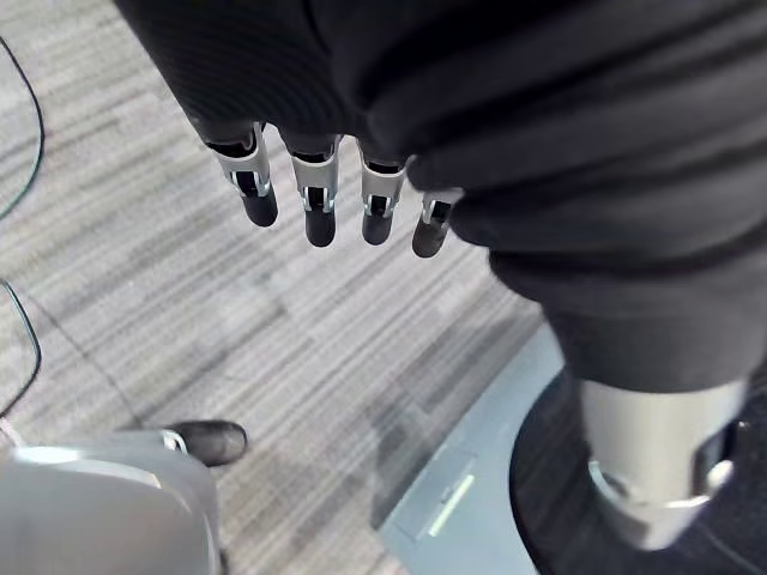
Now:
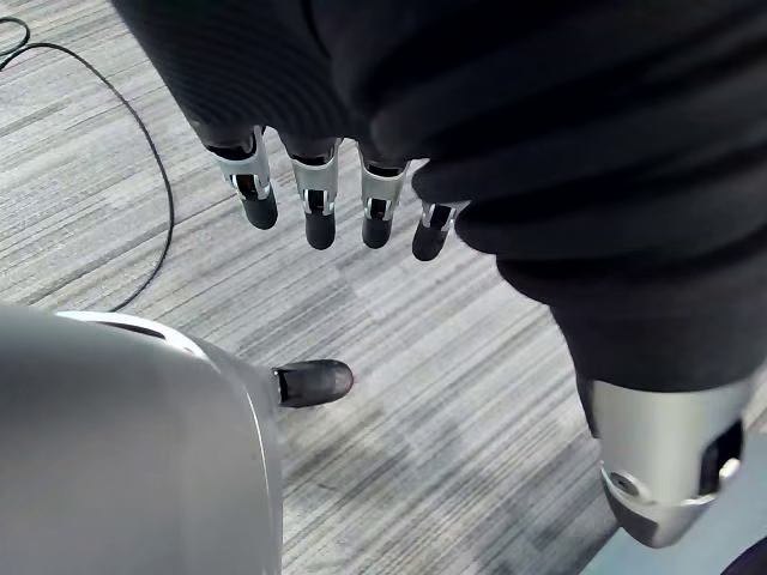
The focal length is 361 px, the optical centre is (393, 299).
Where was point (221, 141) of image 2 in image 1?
on the gripper
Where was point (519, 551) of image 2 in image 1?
[410, 416]
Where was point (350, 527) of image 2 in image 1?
[259, 411]
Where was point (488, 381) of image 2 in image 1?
[379, 280]
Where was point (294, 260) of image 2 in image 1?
[181, 174]
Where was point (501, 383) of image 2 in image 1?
[391, 282]
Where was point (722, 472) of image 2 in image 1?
on the gripper
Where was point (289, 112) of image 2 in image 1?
on the gripper
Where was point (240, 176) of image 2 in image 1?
on the gripper
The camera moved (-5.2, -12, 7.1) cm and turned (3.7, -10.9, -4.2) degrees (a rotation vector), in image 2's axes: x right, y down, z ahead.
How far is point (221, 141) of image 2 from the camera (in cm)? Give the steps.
In image 1: it moves with the camera, so can't triangulate
Depth ≈ 10.8 cm
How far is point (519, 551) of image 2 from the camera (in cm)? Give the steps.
In image 1: (410, 416)
Lens distortion: small
Without the rotation = (410, 416) rotated by (-3.7, 10.9, 4.2) degrees = (471, 449)
Shift in y = 449 - 551 = -102 px
Pixels from centre = 449 - 299 = 150 px
Depth = (focal length × move down - pixels from centre × move ahead) / shift = (361 × (-12) - 150 × 7.1) / (-102) = (-4332 - 1065) / (-102) = -5397 / (-102) = 52.9 cm
